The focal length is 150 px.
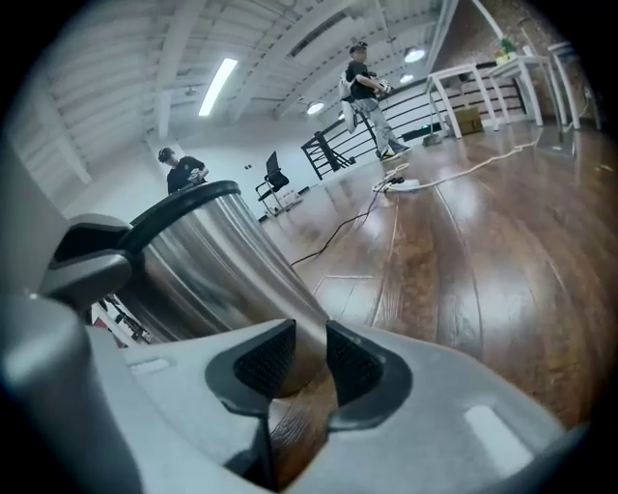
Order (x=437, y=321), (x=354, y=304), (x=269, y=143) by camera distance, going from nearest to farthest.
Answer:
(x=437, y=321) < (x=354, y=304) < (x=269, y=143)

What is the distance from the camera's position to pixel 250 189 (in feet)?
10.691

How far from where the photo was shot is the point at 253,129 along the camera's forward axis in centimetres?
329.4

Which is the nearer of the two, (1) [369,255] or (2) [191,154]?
(1) [369,255]

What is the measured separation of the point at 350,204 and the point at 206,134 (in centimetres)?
382.4

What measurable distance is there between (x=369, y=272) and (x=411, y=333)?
16.9cm

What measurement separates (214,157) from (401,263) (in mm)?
3874

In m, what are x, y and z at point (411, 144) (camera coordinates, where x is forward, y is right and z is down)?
(1.873, 1.692, -1.743)

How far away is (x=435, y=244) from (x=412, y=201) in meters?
0.278

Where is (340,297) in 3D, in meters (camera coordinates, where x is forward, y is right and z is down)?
(0.313, 0.064, 0.113)

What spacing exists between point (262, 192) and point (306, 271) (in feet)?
11.571

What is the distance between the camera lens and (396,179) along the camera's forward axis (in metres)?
0.601

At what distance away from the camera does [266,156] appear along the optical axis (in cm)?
362.5

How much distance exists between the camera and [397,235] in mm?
374

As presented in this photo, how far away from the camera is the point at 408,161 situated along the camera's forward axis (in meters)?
1.025

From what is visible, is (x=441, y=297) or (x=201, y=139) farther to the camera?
(x=201, y=139)

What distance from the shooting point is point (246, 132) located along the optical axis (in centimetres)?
315.0

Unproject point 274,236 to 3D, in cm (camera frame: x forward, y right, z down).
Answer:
(117.5, -30.3, -8.5)

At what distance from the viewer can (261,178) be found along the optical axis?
3.487 m

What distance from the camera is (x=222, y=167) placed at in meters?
2.744

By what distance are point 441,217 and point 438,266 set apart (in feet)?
0.629

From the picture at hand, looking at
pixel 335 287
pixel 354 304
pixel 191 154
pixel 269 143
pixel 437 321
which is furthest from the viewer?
pixel 269 143

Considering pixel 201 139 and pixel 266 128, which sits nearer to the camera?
pixel 201 139
